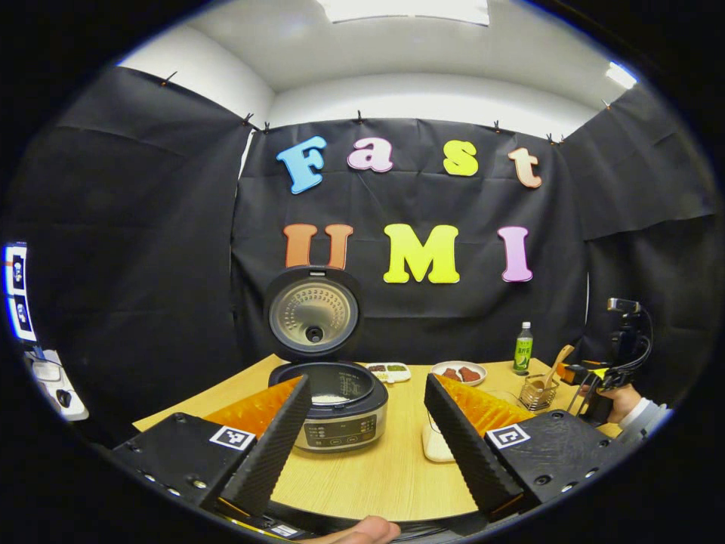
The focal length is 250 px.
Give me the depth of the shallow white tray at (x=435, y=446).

Around 316 millimeters.

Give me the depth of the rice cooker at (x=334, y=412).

Around 302 millimeters.

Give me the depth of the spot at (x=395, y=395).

Around 595 millimeters.

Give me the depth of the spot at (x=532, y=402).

Around 383 millimeters.

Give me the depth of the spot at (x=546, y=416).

Around 60 millimeters.

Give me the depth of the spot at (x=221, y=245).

Around 947 millimeters.

